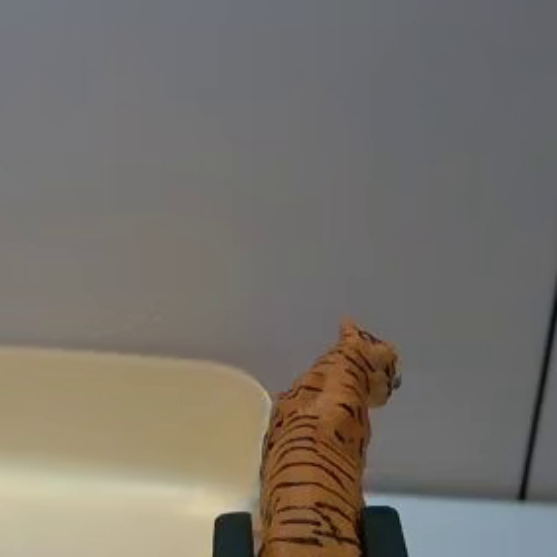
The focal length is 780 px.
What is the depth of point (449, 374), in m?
0.421
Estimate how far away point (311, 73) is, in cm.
35.2
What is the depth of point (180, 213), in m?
0.391
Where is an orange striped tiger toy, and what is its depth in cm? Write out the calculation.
Position in the image: (321, 471)
Endpoints: (260, 499), (361, 514)
Size in the image = √((361 - 260)² + (514 - 499)²) = 102 px
Actual size ≈ 2.2 cm
Depth = focal length · actual size / size in the image = 780 · 2.2 / 102 = 16.8 cm
